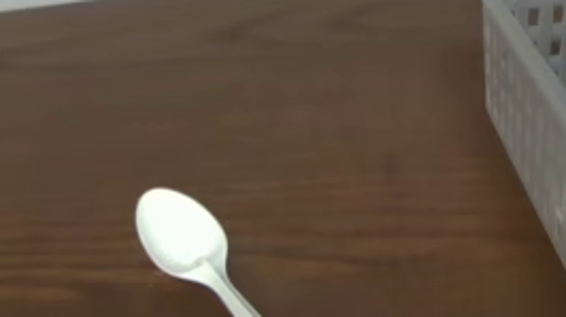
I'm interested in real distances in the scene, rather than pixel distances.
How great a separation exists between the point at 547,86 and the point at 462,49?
20.9 centimetres

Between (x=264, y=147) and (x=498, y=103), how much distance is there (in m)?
0.13

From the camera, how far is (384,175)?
373 mm

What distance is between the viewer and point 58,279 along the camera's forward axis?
0.33 m

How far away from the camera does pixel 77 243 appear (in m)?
0.35

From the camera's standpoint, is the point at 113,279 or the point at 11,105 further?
the point at 11,105

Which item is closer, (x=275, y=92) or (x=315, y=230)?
(x=315, y=230)

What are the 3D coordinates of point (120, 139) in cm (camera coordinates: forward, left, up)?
(42.2, 10.1, 1.2)

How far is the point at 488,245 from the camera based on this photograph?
330 millimetres

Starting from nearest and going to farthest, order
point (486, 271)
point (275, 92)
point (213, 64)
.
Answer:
point (486, 271) → point (275, 92) → point (213, 64)

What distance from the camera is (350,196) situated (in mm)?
362

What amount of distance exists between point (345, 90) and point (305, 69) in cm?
3.8

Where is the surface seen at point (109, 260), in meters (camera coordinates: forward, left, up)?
(0.341, 0.086, -0.050)

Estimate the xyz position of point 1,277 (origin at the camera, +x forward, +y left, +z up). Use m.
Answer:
(0.338, 0.139, -0.058)

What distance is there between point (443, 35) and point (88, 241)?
28.0cm

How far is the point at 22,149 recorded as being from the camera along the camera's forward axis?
0.42 metres

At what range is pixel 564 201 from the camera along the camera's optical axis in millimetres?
290

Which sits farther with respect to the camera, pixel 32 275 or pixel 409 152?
pixel 409 152

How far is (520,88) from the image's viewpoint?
0.32 m

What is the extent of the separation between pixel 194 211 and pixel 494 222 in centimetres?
14.4

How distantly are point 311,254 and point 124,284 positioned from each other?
0.09 m

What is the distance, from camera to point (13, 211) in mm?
375

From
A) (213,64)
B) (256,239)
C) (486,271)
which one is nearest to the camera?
(486,271)
